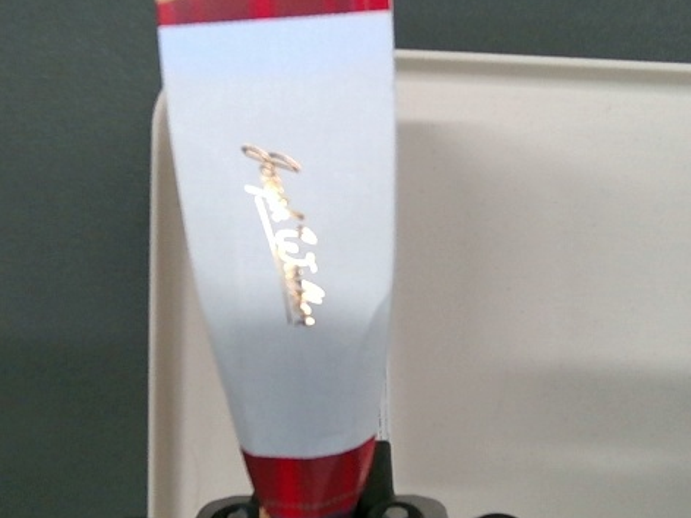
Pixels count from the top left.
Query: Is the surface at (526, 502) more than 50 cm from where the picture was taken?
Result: Nope.
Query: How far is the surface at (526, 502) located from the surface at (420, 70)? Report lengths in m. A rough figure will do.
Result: 0.19 m.
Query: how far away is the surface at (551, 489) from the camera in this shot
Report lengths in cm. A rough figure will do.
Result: 25 cm.
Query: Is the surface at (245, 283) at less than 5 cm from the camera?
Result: Nope.
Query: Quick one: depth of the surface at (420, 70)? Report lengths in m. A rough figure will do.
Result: 0.24 m.
